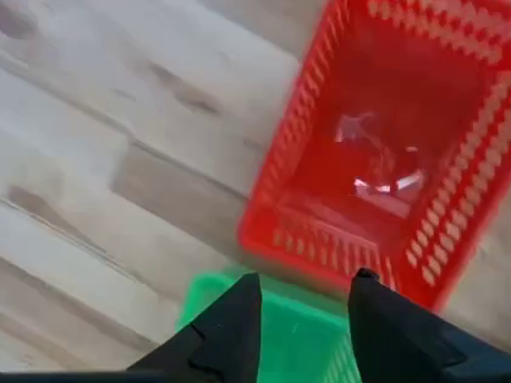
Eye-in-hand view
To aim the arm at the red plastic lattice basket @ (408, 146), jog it 7.2 cm to the right and 1.4 cm up.
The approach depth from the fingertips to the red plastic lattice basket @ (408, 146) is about 14.4 cm.
